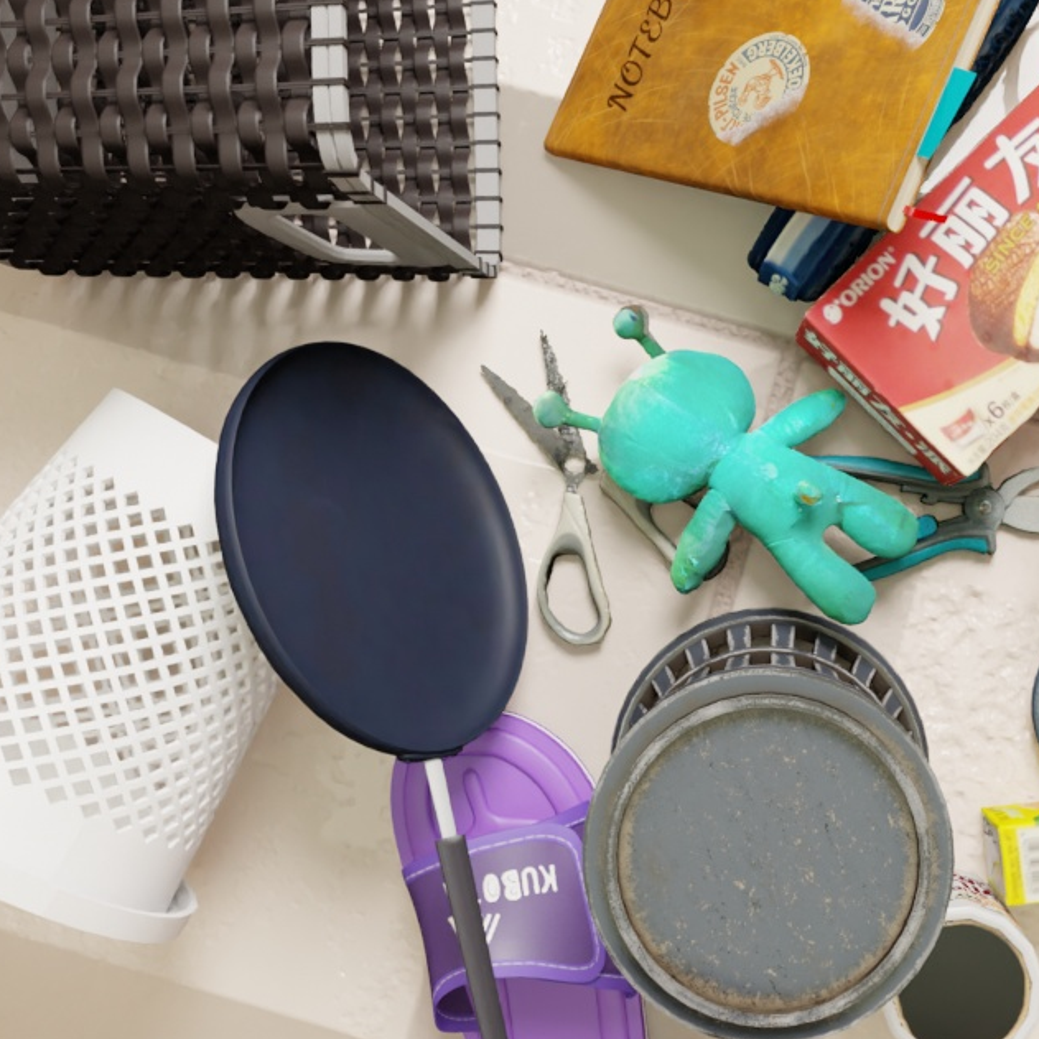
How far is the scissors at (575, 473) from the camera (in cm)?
78.4
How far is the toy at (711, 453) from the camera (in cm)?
74.4
